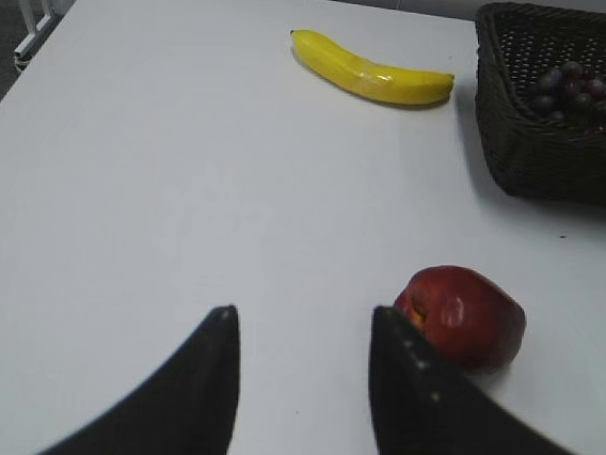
the curved yellow banana @ <370, 67> depth value (metres) = 0.505
Distance (the curved yellow banana @ <370, 67>, the point at <105, 156>) (metres) = 0.260
the point at <447, 118> distance from lens (metres) = 0.511
estimated depth of the dark red apple @ <462, 315> (metres) = 0.304
the dark red apple @ <462, 315> to the point at <124, 40> straight line (metres) = 0.443
the point at <452, 313>/the point at <568, 205> closer to camera = point at <452, 313>
